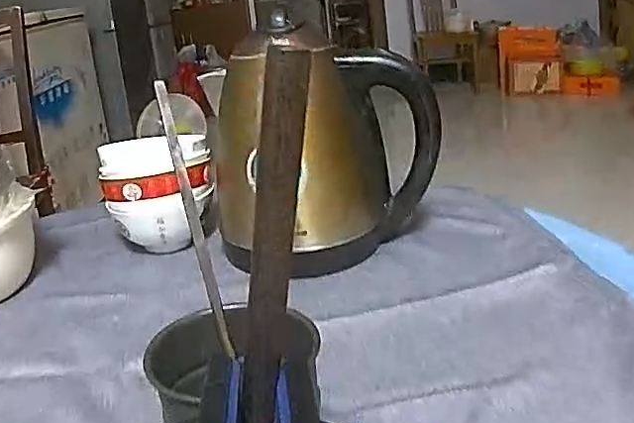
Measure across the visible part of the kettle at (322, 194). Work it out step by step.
Physical span: about 20.0 cm
Opposite edges: (315, 274), (336, 49)
Span in the image = sqrt((336 - 315)^2 + (274 - 49)^2) = 226 px
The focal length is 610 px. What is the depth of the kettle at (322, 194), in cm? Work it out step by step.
Depth = focal length * physical span / span in the image = 610 * 20.0 / 226 = 54.0 cm
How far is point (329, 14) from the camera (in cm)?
482.0
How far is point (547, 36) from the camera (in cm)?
374.9
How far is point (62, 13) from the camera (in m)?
2.332
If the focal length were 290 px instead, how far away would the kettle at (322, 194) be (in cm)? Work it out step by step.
Depth = focal length * physical span / span in the image = 290 * 20.0 / 226 = 25.7 cm
